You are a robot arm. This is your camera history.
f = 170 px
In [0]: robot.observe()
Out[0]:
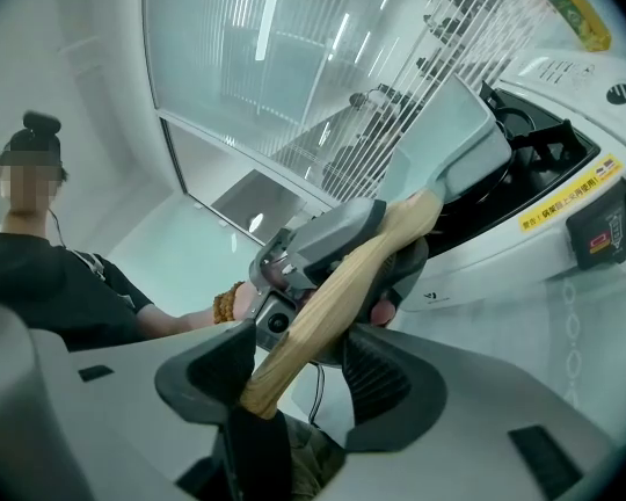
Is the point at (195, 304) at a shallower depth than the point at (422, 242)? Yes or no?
no
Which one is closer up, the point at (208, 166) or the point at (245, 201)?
the point at (208, 166)
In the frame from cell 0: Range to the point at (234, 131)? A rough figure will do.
71 centimeters
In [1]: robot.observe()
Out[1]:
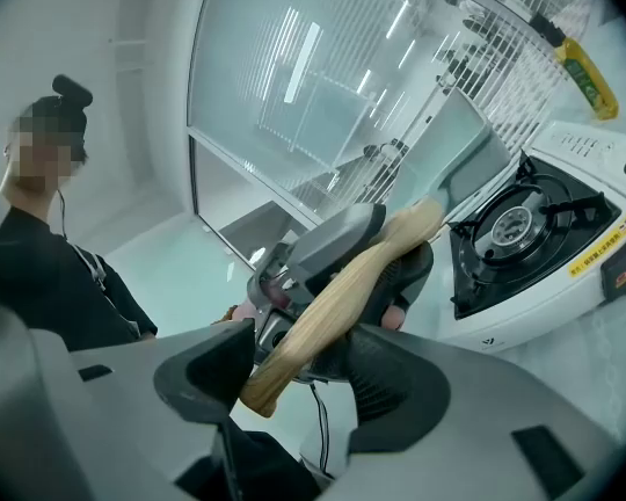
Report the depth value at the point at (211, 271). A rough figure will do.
138 centimeters
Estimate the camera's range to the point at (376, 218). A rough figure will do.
9 centimeters
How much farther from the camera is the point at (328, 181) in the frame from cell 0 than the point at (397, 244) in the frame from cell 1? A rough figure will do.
66 centimeters
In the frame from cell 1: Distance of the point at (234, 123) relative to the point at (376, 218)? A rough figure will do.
102 centimeters
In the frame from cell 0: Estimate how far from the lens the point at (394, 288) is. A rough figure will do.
12 centimeters
